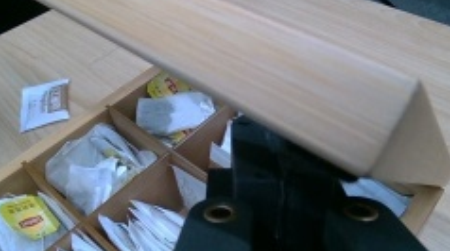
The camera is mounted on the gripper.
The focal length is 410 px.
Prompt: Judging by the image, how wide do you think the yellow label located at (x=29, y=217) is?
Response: 2.3 cm

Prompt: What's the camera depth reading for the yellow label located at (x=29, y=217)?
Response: 25.5 cm

